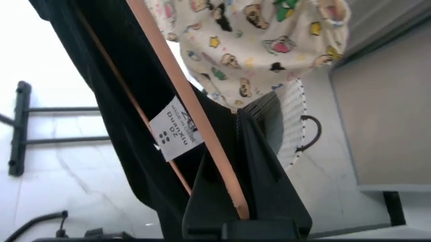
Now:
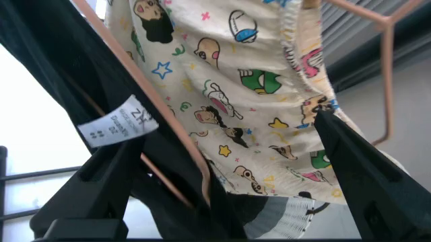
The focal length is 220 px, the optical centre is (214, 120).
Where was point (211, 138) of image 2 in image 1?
[203, 30]
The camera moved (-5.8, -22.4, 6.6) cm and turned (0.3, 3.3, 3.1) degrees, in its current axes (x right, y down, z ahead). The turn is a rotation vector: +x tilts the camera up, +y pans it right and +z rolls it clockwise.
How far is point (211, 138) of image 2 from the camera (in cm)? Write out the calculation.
Same point in image 1: (203, 30)
Lens distortion: small
Corrected for the turn = (203, 30) rotated by (-0.3, -3.3, -3.1) degrees = (185, 32)
Shift in y = 32 - 138 = -106 px
Pixels from centre = 32 - 120 = -88 px
Depth = (focal length * move down - pixels from centre * move ahead) / shift = (220 * (-22.4) - (-88) * 6.6) / (-106) = (-4928 - (-580.8)) / (-106) = -4347.2 / (-106) = 41.0 cm
